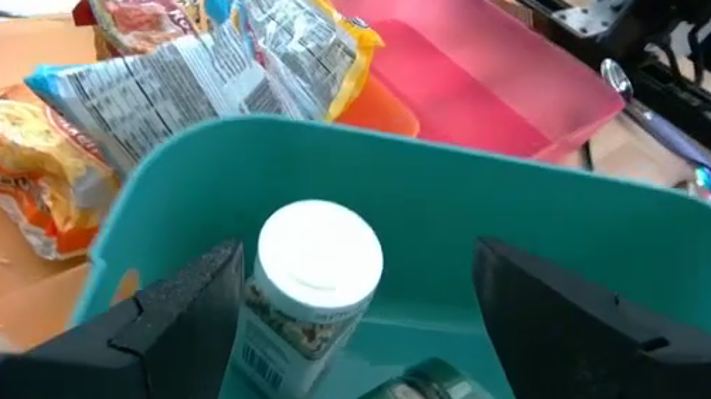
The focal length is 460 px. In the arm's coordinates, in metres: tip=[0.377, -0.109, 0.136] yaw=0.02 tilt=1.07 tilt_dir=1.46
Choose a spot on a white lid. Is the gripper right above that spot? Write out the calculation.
White lid: pixel (317, 275)
Spot straight below the gripper: (296, 365)
Gap right in the image ≈ 0.000 m
Gap up in the image ≈ 0.018 m
Image right, in the arm's axes = (cos(yaw), sin(yaw)) = (cos(0.02), sin(0.02)) = (1.000, 0.020)
Image up, in the arm's axes = (-sin(yaw), cos(yaw)) = (-0.020, 1.000)
Move = gap right * image right + gap up * image up = 0.000 * (1.000, 0.020) + 0.018 * (-0.020, 1.000) = (0.000, 0.018) m
Target = tip + move = (0.377, -0.109) + (0.000, 0.018) = (0.377, -0.091) m
Length of the move = sqrt(0.000^2 + 0.018^2) = 0.018 m
Lined up (within 0.02 m)? 0.018 < 0.02, so yes
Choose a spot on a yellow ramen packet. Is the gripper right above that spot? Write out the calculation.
Yellow ramen packet: pixel (24, 149)
Spot straight below the gripper: (296, 365)
Gap right in the image ≈ -0.139 m
Gap up in the image ≈ 0.103 m
Image right, in the arm's axes = (cos(yaw), sin(yaw)) = (cos(0.02), sin(0.02)) = (1.000, 0.020)
Image up, in the arm's axes = (-sin(yaw), cos(yaw)) = (-0.020, 1.000)
Move = gap right * image right + gap up * image up = -0.139 * (1.000, 0.020) + 0.103 * (-0.020, 1.000) = (-0.141, 0.100) m
Target = tip + move = (0.377, -0.109) + (-0.141, 0.100) = (0.236, -0.009) m
Length of the move = sqrt((-0.141)^2 + 0.100^2) = 0.173 m
Lined up (within 0.02 m)? 0.173 >= 0.02, so no
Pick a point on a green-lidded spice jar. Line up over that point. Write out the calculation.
Green-lidded spice jar: pixel (428, 398)
Spot straight below the gripper: (296, 365)
Gap right in the image ≈ 0.059 m
Gap up in the image ≈ -0.004 m
Image right, in the arm's axes = (cos(yaw), sin(yaw)) = (cos(0.02), sin(0.02)) = (1.000, 0.020)
Image up, in the arm's axes = (-sin(yaw), cos(yaw)) = (-0.020, 1.000)
Move = gap right * image right + gap up * image up = 0.059 * (1.000, 0.020) + (-0.004) * (-0.020, 1.000) = (0.059, -0.003) m
Target = tip + move = (0.377, -0.109) + (0.059, -0.003) = (0.436, -0.112) m
Length of the move = sqrt(0.059^2 + (-0.003)^2) = 0.059 m
Already lined up (within 0.02 m)? 0.059 >= 0.02, so no
